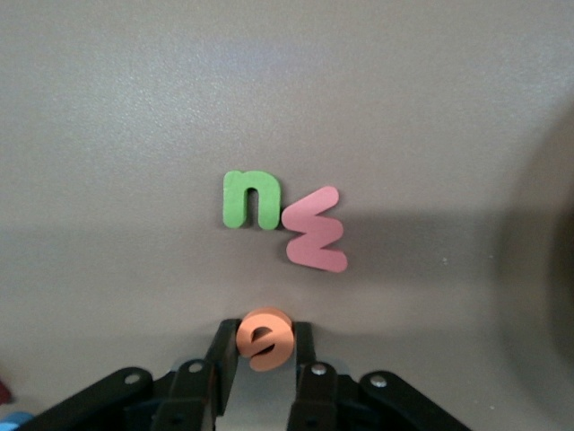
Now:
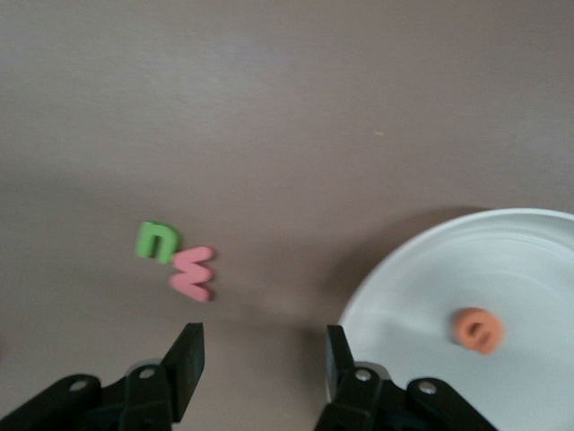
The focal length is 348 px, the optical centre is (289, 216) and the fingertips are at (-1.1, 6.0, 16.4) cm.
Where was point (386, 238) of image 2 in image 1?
out of view
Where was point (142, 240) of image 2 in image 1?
[228, 197]
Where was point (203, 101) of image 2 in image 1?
out of view
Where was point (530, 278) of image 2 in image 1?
out of view
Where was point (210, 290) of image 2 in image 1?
[348, 252]
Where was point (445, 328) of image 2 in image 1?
out of view
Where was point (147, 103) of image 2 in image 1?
out of view
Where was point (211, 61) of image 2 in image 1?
out of view
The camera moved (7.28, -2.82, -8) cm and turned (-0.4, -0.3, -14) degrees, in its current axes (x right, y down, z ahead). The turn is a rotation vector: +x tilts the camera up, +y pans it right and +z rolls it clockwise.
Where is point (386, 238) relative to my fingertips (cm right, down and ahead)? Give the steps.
Same point in image 1: out of view, so can't triangulate
Depth ≈ 21.4 cm
Right of the camera = (x - centre x) · depth / focal length = (386 - 289) · 21.4 / 348 = 6.0 cm
Down from the camera = (y - centre y) · depth / focal length = (238 - 216) · 21.4 / 348 = 1.4 cm
Offset = (right, down, depth) - fingertips = (6.0, 1.4, 21.4) - (-1.1, 6.0, 16.4) = (7.1, -4.6, 5.0) cm
Is that point where the fingertips would close? no
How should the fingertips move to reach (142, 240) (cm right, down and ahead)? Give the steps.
Same point in image 1: (228, 197)
Lens distortion: small
Corrected for the turn = (228, 197) rotated by (0.4, 0.3, 14) degrees = (237, 181)
Disparity in x = 237 - 142 = 95 px
Pixels from centre = 237 - 289 = -52 px
Depth = (focal length · move right - pixels from centre · move ahead) / disparity = (348 · 7.28 - (-52) · (-8)) / 95 = (2533.44 - 416) / 95 = 2117.44 / 95 = 22.3 cm
Right of the camera = (x - centre x) · depth / focal length = (142 - 289) · 22.3 / 348 = -9.4 cm
Down from the camera = (y - centre y) · depth / focal length = (240 - 216) · 22.3 / 348 = 1.5 cm
Offset = (right, down, depth) - fingertips = (-9.4, 1.5, 22.3) - (-1.1, 6.0, 16.4) = (-8.3, -4.5, 5.9) cm
Is that point where the fingertips would close? no
